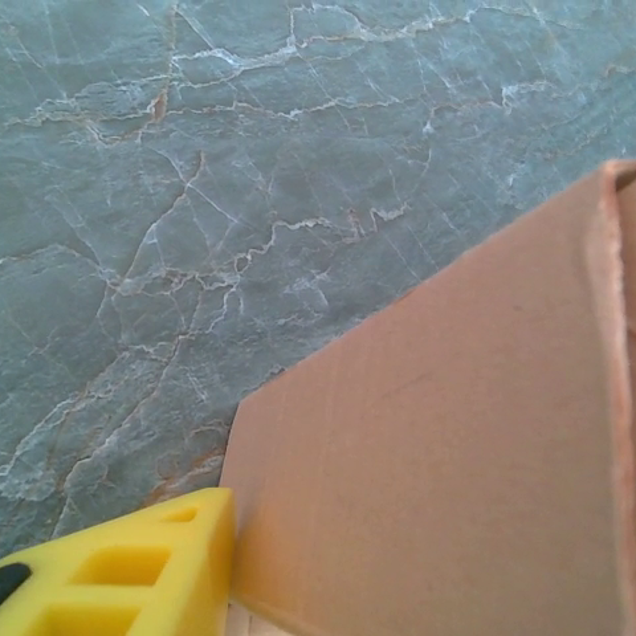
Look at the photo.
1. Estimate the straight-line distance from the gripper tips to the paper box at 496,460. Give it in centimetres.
5.1 cm.
